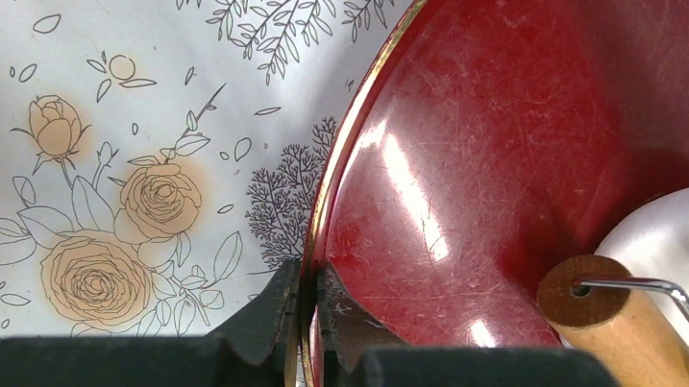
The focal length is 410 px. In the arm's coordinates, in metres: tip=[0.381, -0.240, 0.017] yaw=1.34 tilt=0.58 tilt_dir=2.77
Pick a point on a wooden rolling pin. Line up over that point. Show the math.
Wooden rolling pin: pixel (609, 322)
Going straight down, the gripper lands at: (306, 262)
Gap right in the picture ≈ 0.089 m
Gap up in the picture ≈ -0.004 m
Picture right, in the arm's axes = (cos(yaw), sin(yaw)) = (cos(1.34), sin(1.34)) = (0.229, 0.973)
Picture up, in the arm's axes = (-sin(yaw), cos(yaw)) = (-0.973, 0.229)
Move = gap right × picture right + gap up × picture up = 0.089 × (0.229, 0.973) + (-0.004) × (-0.973, 0.229) = (0.024, 0.086) m
Goal = tip + move = (0.381, -0.240) + (0.024, 0.086) = (0.405, -0.154) m
Distance to move = √(0.024² + 0.086²) = 0.089 m
Already lined up (within 0.02 m)? 0.089 ≥ 0.02, so no
